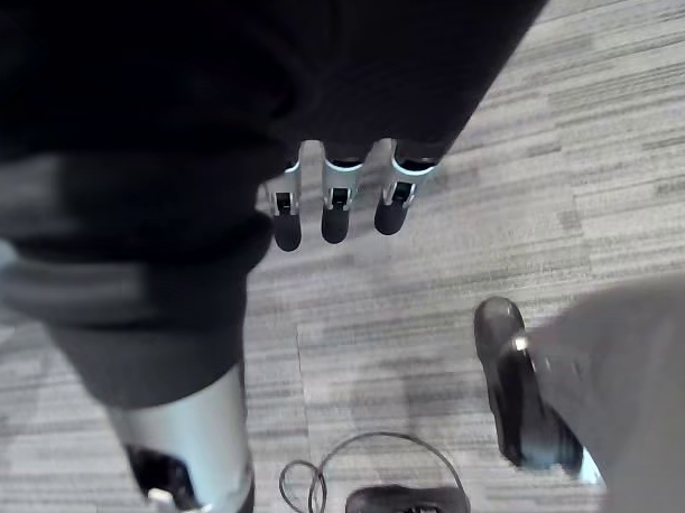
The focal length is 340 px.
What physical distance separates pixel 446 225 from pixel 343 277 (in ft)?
0.664

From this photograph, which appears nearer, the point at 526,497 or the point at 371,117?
the point at 371,117

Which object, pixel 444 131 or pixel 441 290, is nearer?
pixel 444 131

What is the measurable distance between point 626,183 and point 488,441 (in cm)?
45.3

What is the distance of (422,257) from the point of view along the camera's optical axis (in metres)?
0.602

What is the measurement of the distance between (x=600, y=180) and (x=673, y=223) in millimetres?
115

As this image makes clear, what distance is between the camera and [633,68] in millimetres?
559

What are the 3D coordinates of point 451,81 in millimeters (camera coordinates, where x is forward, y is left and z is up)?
(69, -21, 34)

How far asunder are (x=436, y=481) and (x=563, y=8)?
0.814 metres

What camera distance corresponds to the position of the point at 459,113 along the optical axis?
0.082 meters

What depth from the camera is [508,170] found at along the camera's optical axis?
586mm

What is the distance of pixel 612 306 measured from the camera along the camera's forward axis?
113mm

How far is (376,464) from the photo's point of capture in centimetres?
57.3

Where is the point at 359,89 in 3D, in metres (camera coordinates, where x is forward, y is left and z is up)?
(0.067, -0.003, 0.032)

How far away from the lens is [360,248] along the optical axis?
2.070ft

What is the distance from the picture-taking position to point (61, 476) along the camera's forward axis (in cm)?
72.4

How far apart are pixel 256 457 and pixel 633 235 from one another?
734 millimetres

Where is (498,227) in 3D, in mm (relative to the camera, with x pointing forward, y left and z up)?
(579, -257, 47)

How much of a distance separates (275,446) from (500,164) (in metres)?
0.641

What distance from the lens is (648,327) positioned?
134mm
